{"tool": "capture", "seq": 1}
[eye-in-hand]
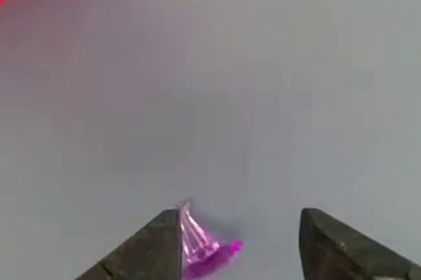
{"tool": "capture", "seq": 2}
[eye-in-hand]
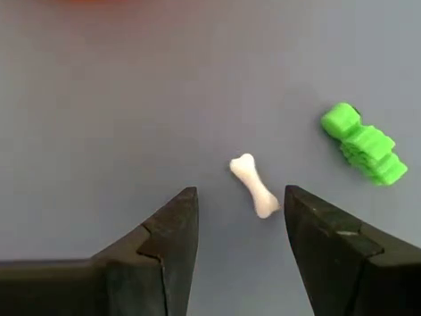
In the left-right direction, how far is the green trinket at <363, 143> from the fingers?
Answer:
Just about 4 cm to the right.
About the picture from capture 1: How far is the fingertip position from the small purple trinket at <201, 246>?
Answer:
About 3 cm.
